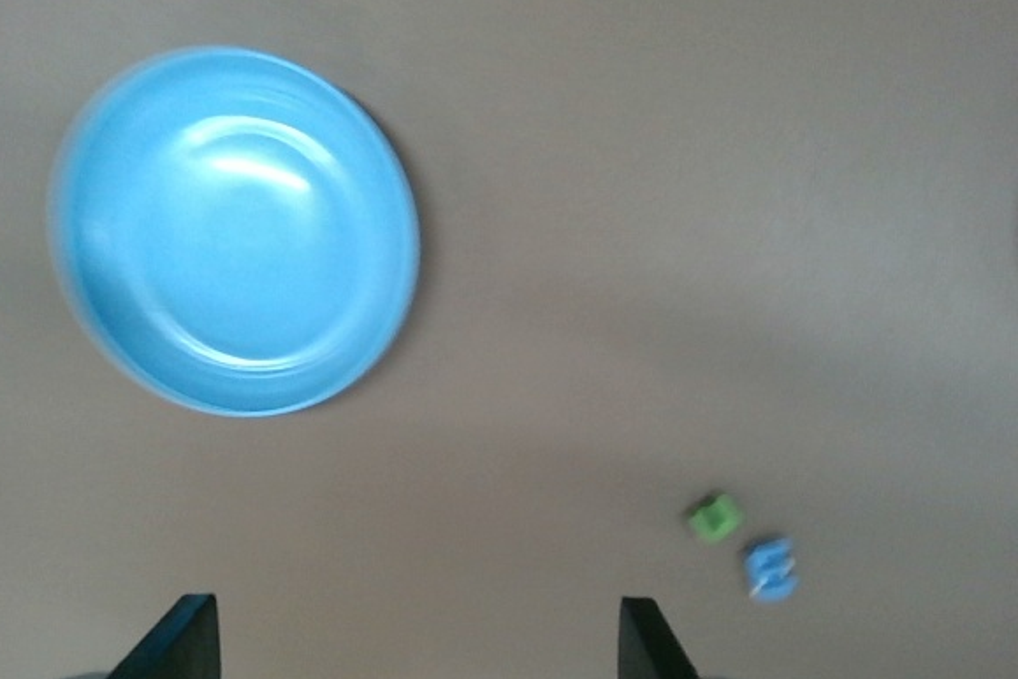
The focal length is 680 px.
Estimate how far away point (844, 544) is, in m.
0.438
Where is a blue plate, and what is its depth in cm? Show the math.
Position in the image: (234, 215)
Edges: (234, 50), (234, 414)
Size in pixels = 414 - 50 = 364 px
Physical size: about 19.9 cm
Distance from the camera = focal length * physical size / size in pixels = 680 * 19.9 / 364 = 37.2 cm
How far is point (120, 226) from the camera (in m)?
0.390
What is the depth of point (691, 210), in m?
0.389
